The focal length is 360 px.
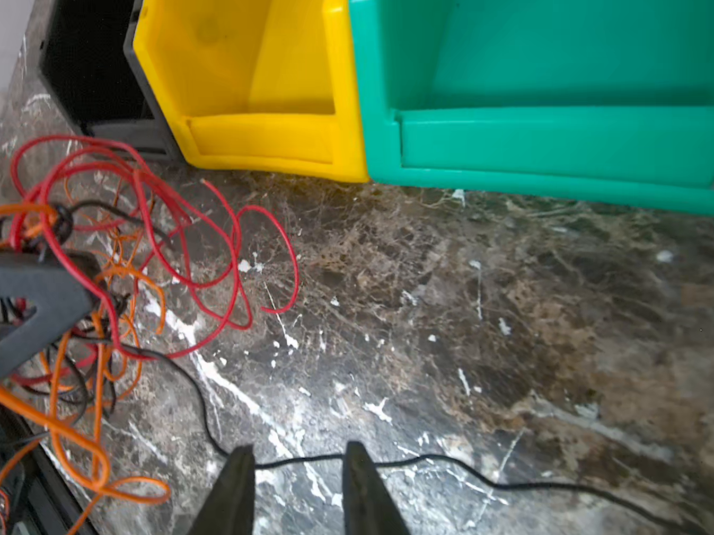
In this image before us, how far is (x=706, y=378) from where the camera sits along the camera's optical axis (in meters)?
0.14

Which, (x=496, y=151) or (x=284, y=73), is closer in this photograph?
(x=496, y=151)

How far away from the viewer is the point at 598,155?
123 mm

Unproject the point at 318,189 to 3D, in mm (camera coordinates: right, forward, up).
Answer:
(-23, 204, 42)

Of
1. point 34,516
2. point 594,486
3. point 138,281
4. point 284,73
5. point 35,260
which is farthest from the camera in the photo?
point 34,516

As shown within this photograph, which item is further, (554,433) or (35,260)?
(554,433)

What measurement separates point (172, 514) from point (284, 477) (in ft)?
0.31

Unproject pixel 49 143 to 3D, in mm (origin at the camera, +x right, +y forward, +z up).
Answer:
(-342, 341, 130)

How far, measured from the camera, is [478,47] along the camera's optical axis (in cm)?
17.5

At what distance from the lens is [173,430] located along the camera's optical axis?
8.82 inches

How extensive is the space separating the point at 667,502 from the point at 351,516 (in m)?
0.12

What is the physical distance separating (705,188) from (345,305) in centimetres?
13.2

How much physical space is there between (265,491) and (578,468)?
0.15 m

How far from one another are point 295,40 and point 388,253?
0.14m

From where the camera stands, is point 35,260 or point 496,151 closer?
point 35,260

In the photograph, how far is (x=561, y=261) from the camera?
0.518ft

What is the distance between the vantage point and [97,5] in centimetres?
22.8

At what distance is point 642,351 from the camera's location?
14.6 cm

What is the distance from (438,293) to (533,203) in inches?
2.05

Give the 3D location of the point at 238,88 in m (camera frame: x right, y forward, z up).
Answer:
(-0.076, 0.215, 0.107)

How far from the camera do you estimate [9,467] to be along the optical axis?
281 mm

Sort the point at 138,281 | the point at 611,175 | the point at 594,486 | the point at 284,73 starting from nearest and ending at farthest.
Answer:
1. the point at 611,175
2. the point at 594,486
3. the point at 284,73
4. the point at 138,281

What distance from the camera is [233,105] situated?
0.21 meters
